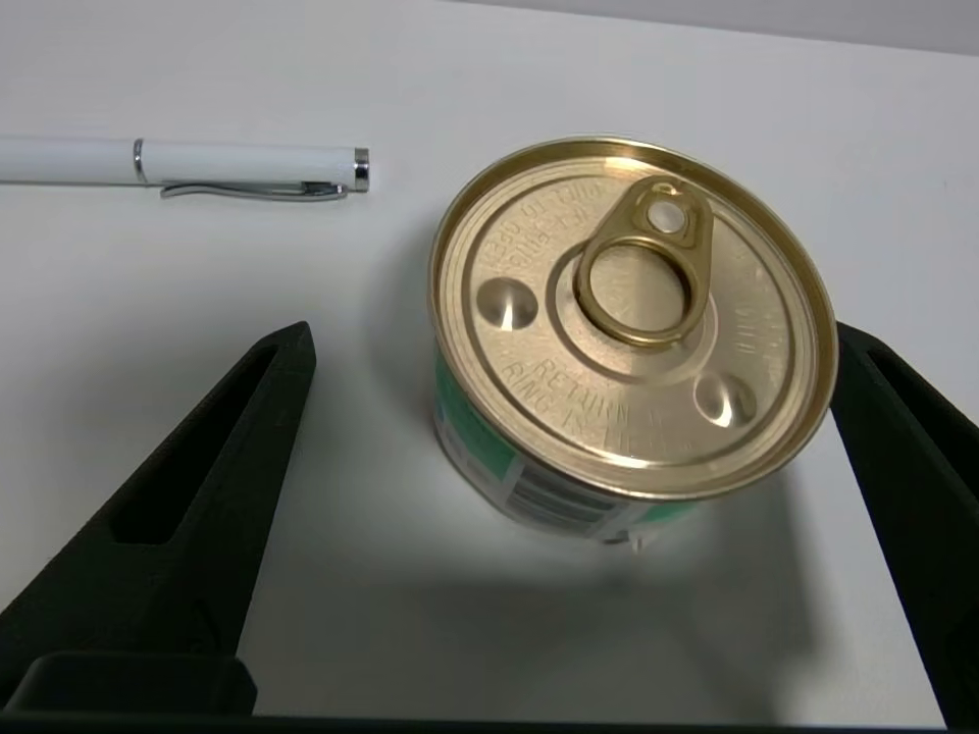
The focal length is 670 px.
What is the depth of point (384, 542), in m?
0.125
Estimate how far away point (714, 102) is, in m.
0.205
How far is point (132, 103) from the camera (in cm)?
16.3
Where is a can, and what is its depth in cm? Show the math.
Position in the image: (634, 322)
Endpoints: (437, 346), (835, 328)
Size in the image = √((835 - 437)² + (346 - 328)²) = 398 px
Real size ≈ 6.8 cm
Distance from the camera = focal length × real size / size in the image = 670 × 6.8 / 398 = 11.4 cm
